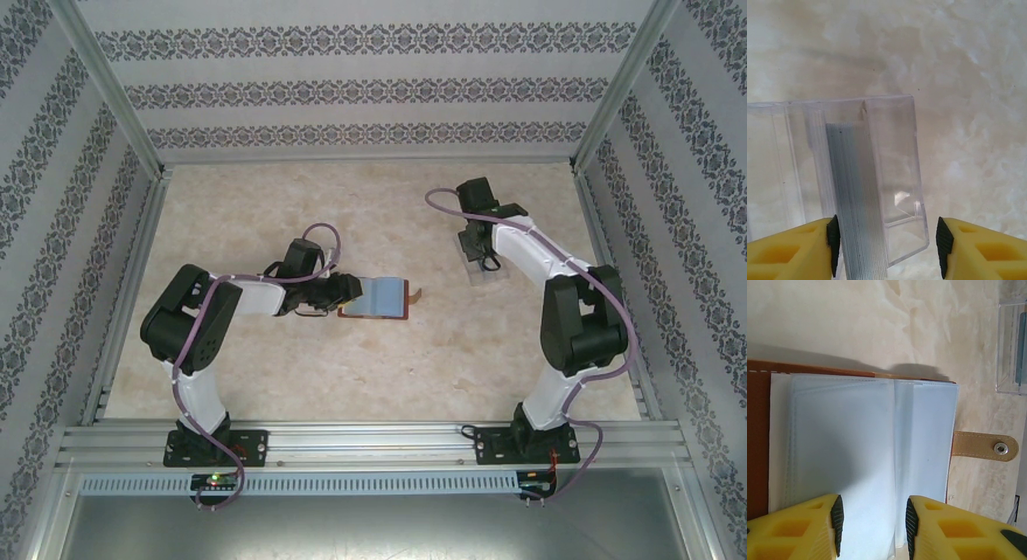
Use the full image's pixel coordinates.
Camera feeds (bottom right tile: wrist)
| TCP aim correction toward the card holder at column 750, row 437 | Left by 3.7 centimeters and up by 3.8 centimeters |
